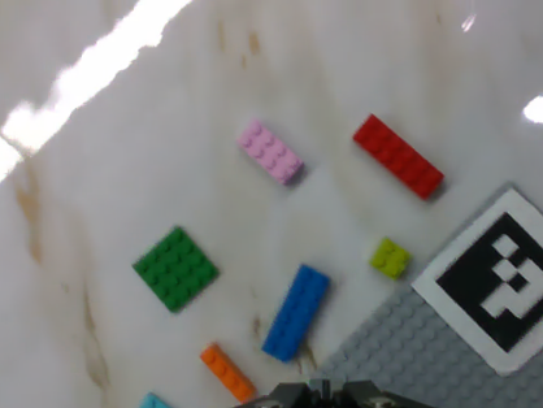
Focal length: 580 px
(1) Determine the physical width of the small blue brick @ column 309, row 286. In millimeters, please.
Solution: 16mm
(2) Please tell me the depth of the small blue brick @ column 309, row 286 as seen from the camera. In millimeters, please.
Solution: 297mm
(3) What is the longest dimension of the small blue brick @ column 309, row 286? In millimeters, please.
Solution: 48mm
